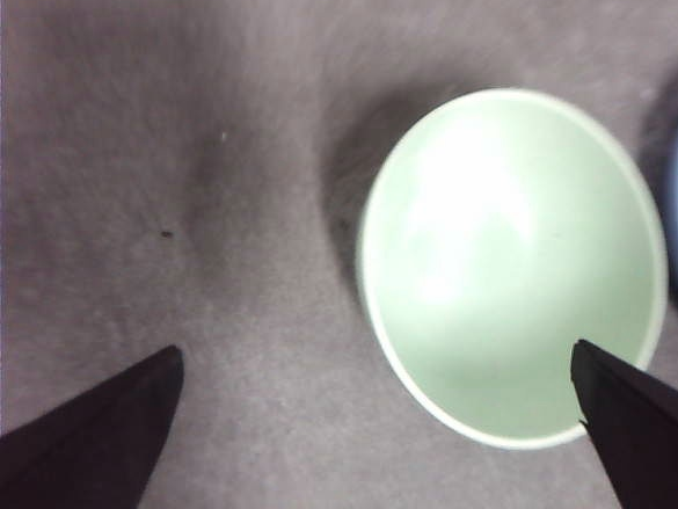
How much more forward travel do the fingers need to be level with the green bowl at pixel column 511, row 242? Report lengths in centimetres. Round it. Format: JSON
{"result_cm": 14}
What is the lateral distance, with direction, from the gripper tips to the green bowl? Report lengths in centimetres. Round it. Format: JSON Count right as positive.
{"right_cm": 7}
